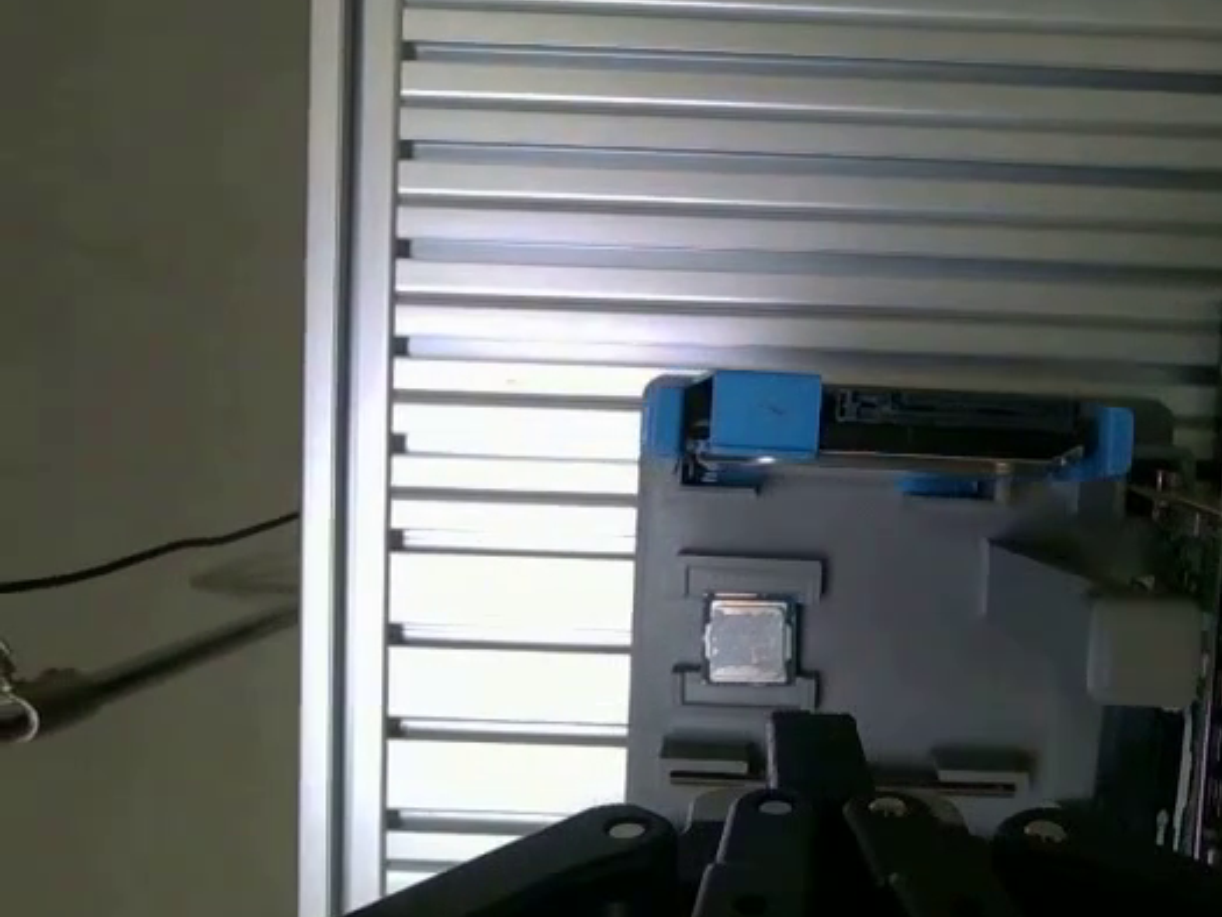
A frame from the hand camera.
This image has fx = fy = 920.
[INFO] required jaw opening for the square silver processor at 748,631: 1.4 inches
[INFO] the square silver processor at 748,631 depth from viewpoint: 14.2 inches
